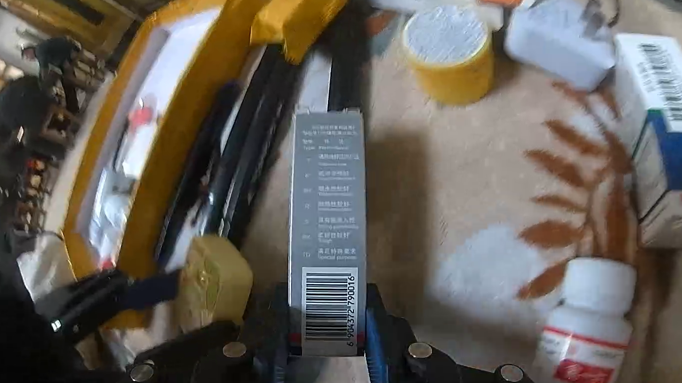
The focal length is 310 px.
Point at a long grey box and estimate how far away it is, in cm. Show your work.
Location: (329, 192)
Endpoints: (290, 233), (365, 233)
Size in pixels = 365 - 290 = 75 px
True size ≈ 2.7 cm
Distance from the camera = focal length × true size / size in pixels = 310 × 2.7 / 75 = 11.2 cm
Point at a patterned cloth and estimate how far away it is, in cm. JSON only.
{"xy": [484, 197], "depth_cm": 11.6}
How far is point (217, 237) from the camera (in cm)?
15.9
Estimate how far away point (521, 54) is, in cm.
9.8
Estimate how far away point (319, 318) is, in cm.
10.4
